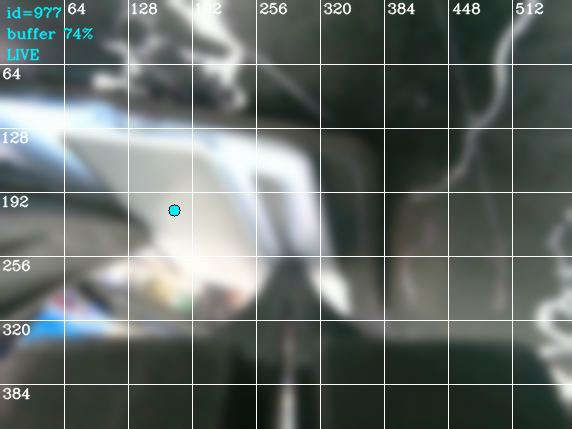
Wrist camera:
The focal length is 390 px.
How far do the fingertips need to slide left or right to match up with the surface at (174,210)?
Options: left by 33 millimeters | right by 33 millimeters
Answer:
left by 33 millimeters
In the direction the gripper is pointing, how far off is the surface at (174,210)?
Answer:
6 millimeters.
